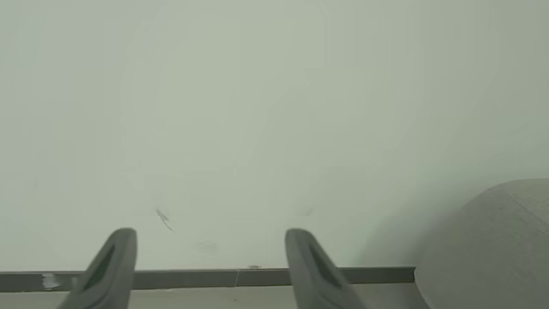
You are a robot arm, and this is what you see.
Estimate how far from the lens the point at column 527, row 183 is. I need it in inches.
Approximately 24 inches.
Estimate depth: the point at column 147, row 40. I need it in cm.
I'd say 48 centimeters.
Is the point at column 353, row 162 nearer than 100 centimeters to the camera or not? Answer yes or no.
yes
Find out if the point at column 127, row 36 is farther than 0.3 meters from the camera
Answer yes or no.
yes
